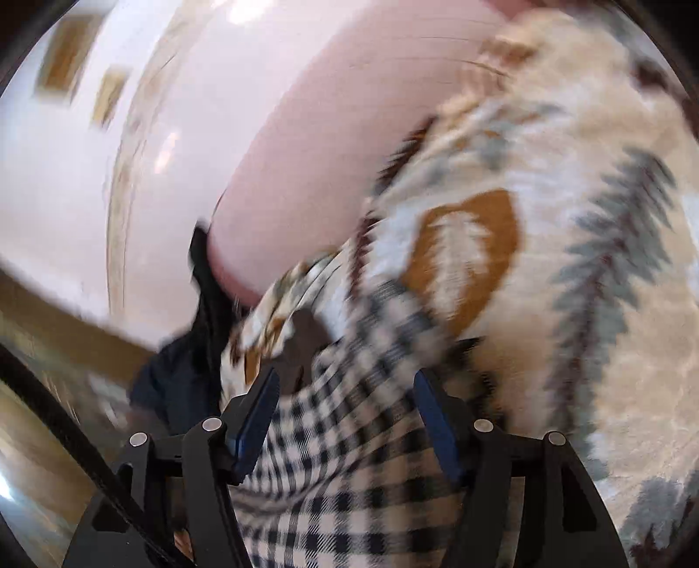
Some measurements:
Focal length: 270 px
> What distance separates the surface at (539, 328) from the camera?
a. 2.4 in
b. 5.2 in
b. 5.2 in
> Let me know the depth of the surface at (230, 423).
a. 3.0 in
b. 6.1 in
a. 3.0 in
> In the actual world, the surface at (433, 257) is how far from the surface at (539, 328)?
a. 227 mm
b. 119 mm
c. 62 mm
b. 119 mm
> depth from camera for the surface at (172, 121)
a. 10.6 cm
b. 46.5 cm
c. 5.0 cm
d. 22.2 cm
b. 46.5 cm
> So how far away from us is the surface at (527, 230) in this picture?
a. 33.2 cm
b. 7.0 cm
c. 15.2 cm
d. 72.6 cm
c. 15.2 cm
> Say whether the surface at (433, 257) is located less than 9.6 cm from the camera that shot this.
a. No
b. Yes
a. No
